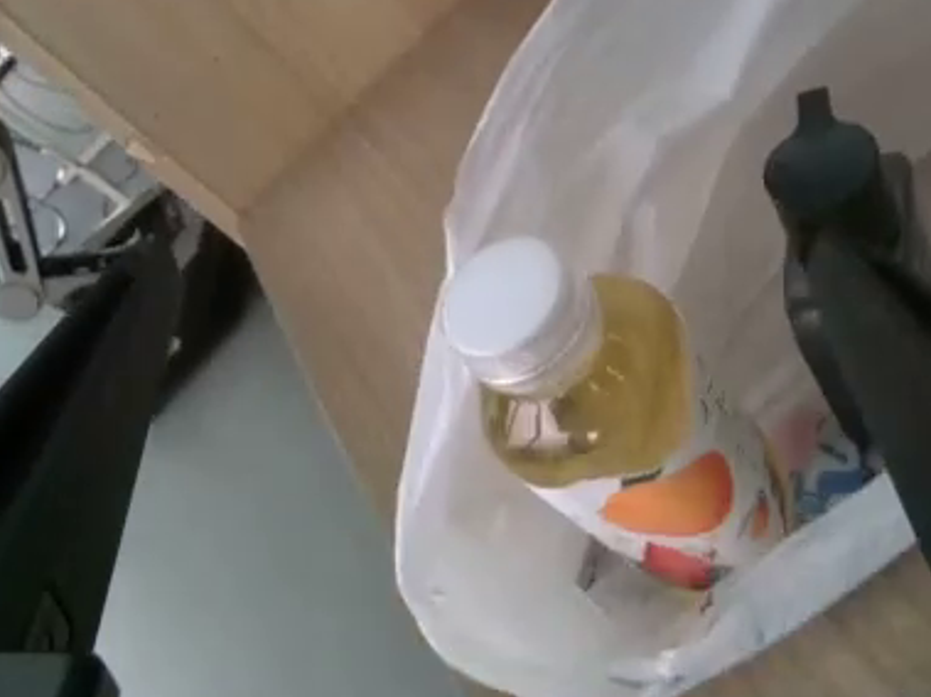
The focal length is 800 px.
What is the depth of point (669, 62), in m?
0.251
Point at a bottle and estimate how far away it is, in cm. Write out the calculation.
Location: (617, 430)
Endpoints: (517, 472), (690, 356)
Apparent size = √((690 − 517)² + (472 − 356)²) = 208 px
Actual size ≈ 6.4 cm
Depth = focal length × actual size ÷ apparent size = 800 × 6.4 ÷ 208 = 24.6 cm
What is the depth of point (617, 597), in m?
0.304
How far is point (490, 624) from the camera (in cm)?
27.2
